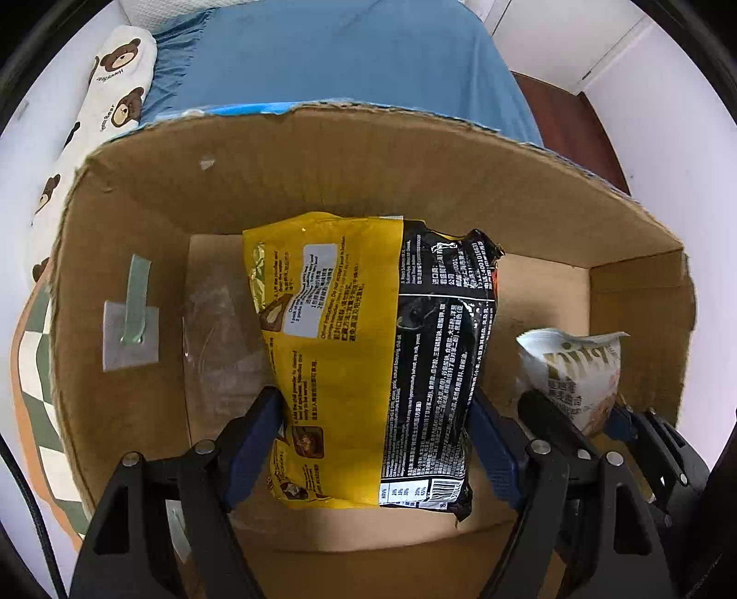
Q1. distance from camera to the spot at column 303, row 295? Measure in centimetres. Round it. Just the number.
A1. 10

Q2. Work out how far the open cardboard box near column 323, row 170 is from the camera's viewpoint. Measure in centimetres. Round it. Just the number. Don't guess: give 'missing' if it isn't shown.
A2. 11

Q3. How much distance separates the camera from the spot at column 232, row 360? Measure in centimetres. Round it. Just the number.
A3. 15

